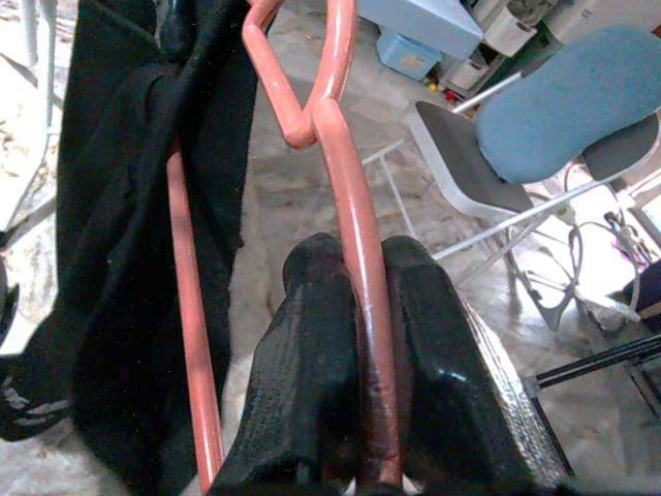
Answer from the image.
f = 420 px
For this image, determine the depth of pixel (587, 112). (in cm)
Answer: 96.9
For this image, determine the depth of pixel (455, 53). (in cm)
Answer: 62.4
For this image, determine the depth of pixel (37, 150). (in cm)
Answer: 94.9
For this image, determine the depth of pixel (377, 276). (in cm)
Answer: 7.2
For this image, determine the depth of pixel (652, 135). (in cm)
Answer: 94.3
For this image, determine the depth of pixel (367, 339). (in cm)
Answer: 6.8
